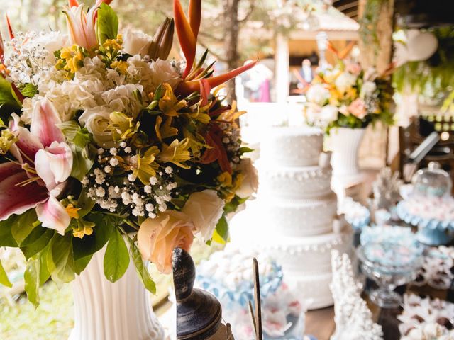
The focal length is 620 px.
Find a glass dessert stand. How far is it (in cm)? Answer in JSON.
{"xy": [389, 268], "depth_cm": 185.6}
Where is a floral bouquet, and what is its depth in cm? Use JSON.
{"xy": [347, 98], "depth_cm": 259.0}
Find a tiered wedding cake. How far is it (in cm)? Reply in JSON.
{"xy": [296, 212], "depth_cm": 187.0}
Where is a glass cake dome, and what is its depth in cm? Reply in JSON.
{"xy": [432, 181], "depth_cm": 241.4}
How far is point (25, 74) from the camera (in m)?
1.267
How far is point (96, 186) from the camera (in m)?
1.218
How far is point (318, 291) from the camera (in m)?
1.833
